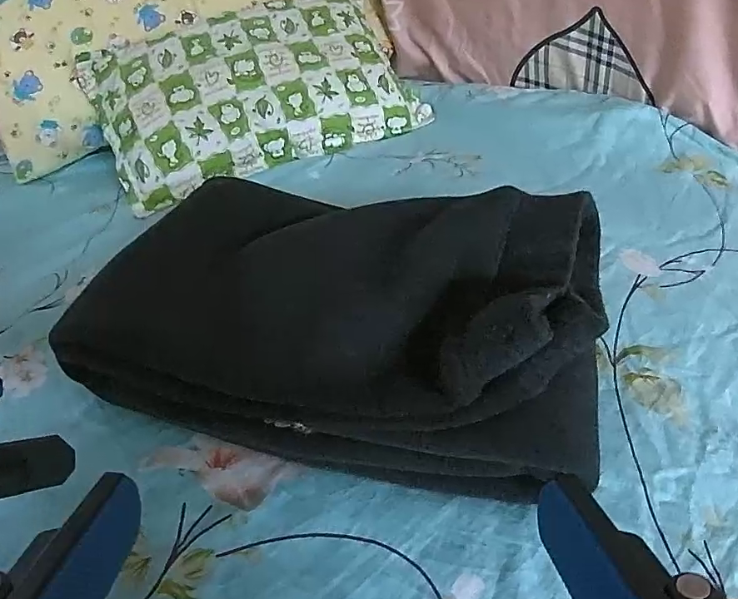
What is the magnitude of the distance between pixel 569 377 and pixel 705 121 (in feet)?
1.298

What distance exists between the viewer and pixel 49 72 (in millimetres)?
453

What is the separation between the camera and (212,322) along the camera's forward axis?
21.0 cm

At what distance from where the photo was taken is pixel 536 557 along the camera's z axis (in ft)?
0.545

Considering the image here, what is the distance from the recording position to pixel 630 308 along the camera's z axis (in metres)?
0.281

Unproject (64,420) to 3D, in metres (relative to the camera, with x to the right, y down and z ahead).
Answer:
(-0.162, 0.063, 0.233)

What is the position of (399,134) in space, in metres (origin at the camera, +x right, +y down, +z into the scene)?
(0.036, -0.189, 0.566)

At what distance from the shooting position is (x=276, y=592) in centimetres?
16.0

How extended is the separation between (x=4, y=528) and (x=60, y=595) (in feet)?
0.540

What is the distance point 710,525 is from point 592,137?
383 mm

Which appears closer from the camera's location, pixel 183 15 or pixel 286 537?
pixel 286 537

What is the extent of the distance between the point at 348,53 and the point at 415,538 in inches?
20.43

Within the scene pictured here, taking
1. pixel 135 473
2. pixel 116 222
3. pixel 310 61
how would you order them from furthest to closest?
pixel 310 61 → pixel 116 222 → pixel 135 473

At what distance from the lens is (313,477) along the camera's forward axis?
0.204m

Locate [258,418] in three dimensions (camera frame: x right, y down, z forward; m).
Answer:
(-0.044, 0.047, 0.198)

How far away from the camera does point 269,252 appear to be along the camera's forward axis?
233 millimetres

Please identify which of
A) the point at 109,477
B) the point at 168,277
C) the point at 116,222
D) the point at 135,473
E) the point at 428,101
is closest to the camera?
the point at 109,477

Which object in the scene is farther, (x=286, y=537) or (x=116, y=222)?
(x=116, y=222)

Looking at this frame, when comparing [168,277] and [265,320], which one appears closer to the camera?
[265,320]

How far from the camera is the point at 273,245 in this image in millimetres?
237

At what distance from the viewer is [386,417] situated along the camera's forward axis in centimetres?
17.8

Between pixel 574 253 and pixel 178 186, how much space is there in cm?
39.7

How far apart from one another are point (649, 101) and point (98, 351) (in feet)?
1.738
